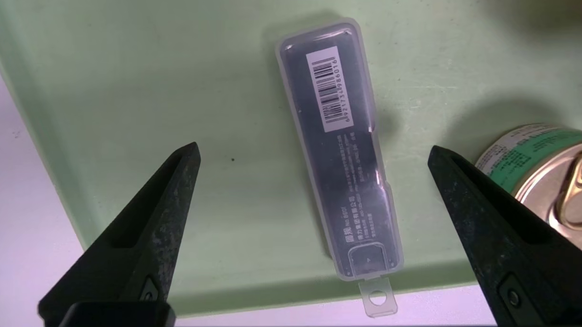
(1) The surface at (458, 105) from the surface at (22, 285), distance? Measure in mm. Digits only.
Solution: 272
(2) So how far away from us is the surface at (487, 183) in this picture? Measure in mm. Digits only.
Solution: 95
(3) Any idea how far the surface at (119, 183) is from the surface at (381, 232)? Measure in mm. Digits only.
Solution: 139
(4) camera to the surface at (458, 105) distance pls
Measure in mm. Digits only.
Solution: 145
